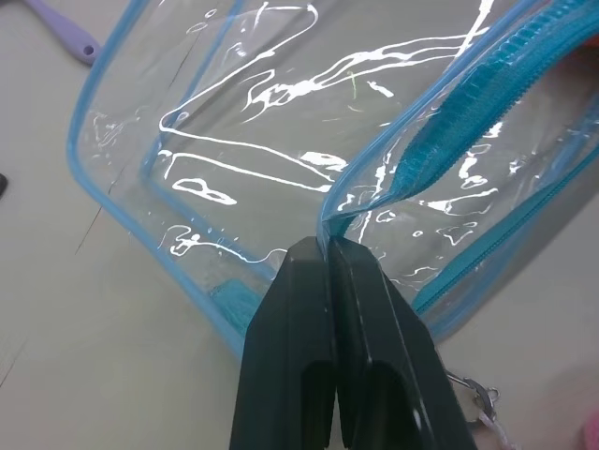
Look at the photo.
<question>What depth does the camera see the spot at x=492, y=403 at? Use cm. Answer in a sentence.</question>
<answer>Measured from the camera, the spot at x=492, y=403 is 10.1 cm away.</answer>
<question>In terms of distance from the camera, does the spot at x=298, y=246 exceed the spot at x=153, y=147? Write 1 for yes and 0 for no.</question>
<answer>0</answer>
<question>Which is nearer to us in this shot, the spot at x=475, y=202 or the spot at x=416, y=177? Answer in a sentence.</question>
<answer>Comparing the spot at x=475, y=202 with the spot at x=416, y=177, the nearer to the camera is the spot at x=416, y=177.</answer>
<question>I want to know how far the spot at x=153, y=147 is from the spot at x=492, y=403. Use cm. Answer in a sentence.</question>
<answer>The actual distance between the spot at x=153, y=147 and the spot at x=492, y=403 is close to 17.7 cm.</answer>
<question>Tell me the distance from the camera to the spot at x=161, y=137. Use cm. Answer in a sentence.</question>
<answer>The camera sees the spot at x=161, y=137 at a depth of 18.7 cm.</answer>
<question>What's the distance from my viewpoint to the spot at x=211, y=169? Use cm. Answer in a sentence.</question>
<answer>The camera sees the spot at x=211, y=169 at a depth of 17.0 cm.</answer>
